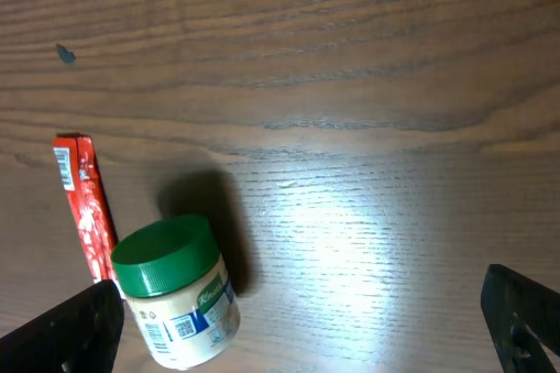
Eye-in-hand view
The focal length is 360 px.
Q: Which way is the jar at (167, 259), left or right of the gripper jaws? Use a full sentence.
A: Compared with the jaws, the jar at (167, 259) is off to the left.
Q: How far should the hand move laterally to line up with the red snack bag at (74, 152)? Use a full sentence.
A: The lateral move that lines the hand up with the red snack bag at (74, 152) is 16.6 centimeters to the left.
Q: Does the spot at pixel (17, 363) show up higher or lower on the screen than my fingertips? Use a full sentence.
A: The spot at pixel (17, 363) is lower in the picture.
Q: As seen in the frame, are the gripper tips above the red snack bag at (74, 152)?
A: No.
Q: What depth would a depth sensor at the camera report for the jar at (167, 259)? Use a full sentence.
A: The range from the camera to the jar at (167, 259) is 21.1 centimeters.
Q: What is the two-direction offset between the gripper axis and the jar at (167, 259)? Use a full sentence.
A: The gripper should go 7.5 centimeters to the left and 6.3 centimeters down.
